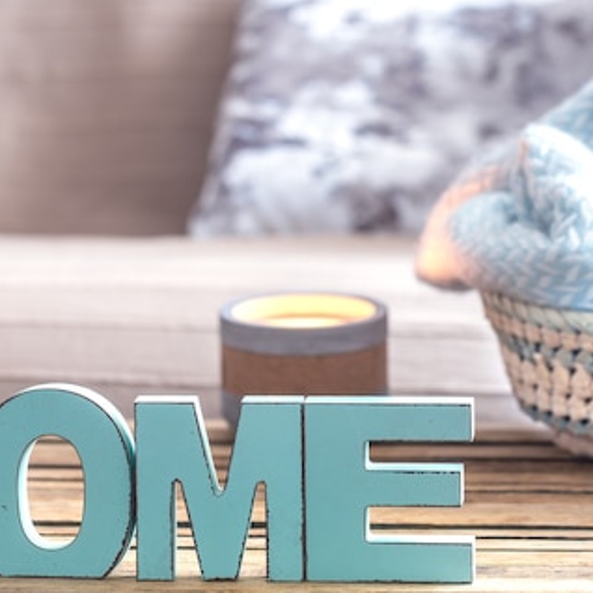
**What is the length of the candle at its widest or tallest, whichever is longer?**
The physical length of the candle comes to roughly 0.12 metres.

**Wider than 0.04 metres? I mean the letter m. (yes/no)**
Yes.

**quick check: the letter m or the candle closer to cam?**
Of the letter m and the candle, the one in front from the camera's view is the letter m.

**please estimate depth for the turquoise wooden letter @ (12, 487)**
The distance between the lens and the turquoise wooden letter @ (12, 487) is 1.30 metres.

